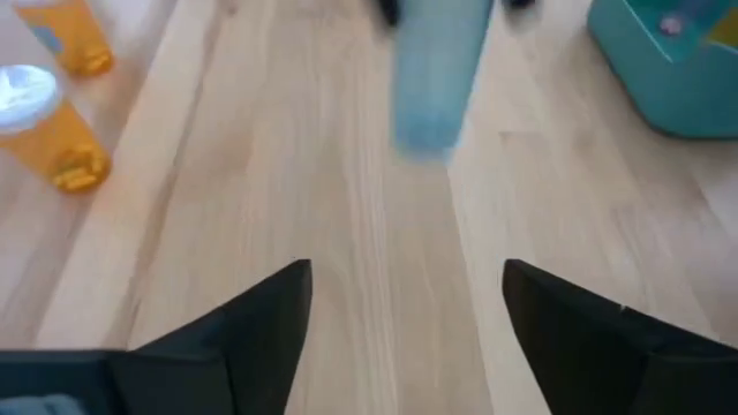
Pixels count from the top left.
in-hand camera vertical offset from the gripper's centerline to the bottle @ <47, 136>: up 2.1 cm
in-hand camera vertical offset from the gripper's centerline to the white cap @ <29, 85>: up 4.8 cm
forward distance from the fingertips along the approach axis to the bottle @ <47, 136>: 11.0 cm
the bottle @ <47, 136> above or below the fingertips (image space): above
